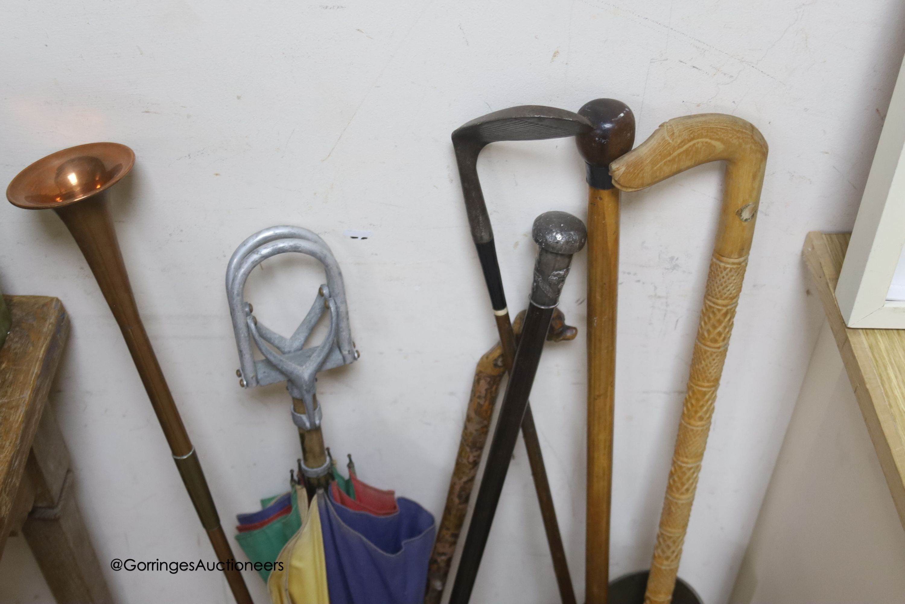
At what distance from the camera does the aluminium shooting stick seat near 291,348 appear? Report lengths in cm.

68.7

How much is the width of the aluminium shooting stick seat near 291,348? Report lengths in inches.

3.4

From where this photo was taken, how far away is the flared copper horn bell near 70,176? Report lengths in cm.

61.1

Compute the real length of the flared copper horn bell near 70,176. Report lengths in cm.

9.4

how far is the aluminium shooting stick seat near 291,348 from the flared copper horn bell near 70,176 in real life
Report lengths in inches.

8.0

